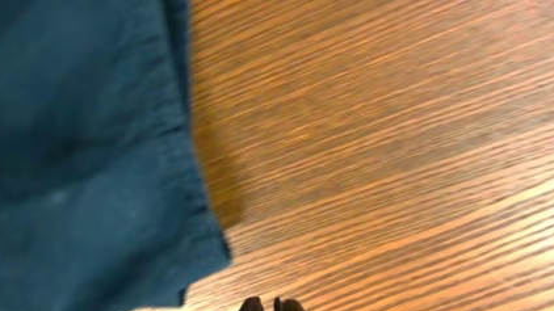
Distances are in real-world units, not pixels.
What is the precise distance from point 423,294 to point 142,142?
14.1 centimetres

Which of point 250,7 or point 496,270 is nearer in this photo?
point 250,7

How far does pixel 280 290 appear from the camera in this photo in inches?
7.57

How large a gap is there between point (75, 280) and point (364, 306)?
5.19 inches

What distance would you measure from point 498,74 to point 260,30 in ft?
0.318

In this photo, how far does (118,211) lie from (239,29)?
0.093 m

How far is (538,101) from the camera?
0.173 metres

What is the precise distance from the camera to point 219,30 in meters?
0.169

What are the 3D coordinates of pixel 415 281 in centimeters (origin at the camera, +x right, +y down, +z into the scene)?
(6.2, 5.7, 19.0)

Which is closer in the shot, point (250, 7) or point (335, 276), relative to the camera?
point (250, 7)

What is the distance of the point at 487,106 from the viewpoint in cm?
17.4

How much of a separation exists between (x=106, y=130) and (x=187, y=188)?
0.041 m

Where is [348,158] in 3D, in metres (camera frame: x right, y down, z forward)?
(0.030, 0.001, 0.179)

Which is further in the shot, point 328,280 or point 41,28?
point 328,280

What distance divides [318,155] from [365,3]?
0.063 m

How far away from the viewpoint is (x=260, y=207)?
0.605ft

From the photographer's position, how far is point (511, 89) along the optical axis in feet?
0.564

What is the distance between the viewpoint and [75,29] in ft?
0.554

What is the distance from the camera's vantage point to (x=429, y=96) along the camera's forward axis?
173mm

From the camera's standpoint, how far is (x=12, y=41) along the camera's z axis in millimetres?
170

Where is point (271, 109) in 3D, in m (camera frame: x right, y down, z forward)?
(-0.002, -0.019, 0.175)
